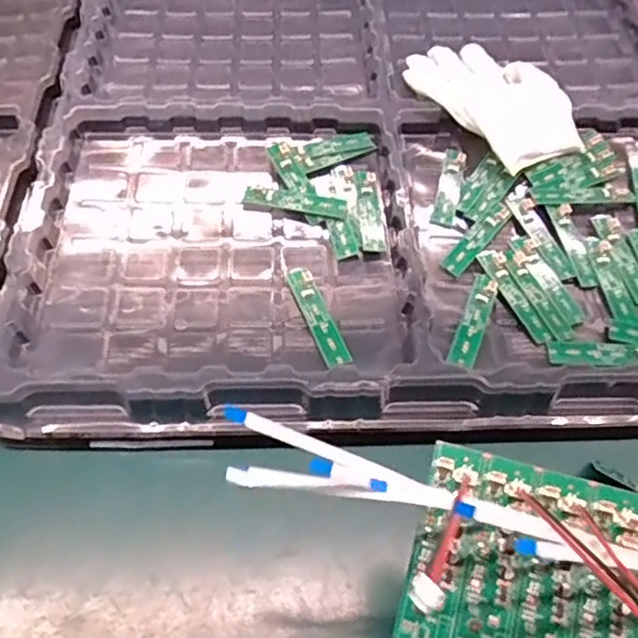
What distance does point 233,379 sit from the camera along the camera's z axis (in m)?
0.384

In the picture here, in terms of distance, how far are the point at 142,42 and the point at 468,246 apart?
0.379 m

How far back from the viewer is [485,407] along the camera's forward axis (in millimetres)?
399

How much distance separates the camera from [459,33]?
0.633m

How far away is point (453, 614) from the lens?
0.251 metres

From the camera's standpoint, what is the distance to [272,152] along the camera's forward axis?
51.0cm

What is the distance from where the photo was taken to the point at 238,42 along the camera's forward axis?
0.610m

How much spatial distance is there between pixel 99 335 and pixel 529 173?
0.364m

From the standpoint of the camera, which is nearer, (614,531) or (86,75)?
(614,531)

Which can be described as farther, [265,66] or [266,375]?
[265,66]

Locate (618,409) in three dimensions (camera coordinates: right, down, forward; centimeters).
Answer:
(19.5, 5.9, 40.8)

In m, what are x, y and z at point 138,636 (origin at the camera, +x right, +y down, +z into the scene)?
(-0.101, 0.178, 0.350)

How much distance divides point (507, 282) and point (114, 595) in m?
0.329

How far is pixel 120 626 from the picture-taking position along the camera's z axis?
13.86 inches

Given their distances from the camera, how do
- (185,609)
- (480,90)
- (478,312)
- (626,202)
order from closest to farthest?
1. (185,609)
2. (478,312)
3. (626,202)
4. (480,90)

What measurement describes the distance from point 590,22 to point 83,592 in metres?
0.695

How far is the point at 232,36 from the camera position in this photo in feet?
2.015

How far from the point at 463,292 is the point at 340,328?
94mm

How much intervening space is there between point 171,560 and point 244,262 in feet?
0.685

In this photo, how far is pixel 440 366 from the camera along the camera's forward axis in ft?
1.294

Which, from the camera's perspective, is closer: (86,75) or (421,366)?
(421,366)

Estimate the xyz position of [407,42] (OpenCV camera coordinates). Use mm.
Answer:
(87, -271, 614)

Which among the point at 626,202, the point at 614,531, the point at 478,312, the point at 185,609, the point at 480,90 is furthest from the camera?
the point at 480,90
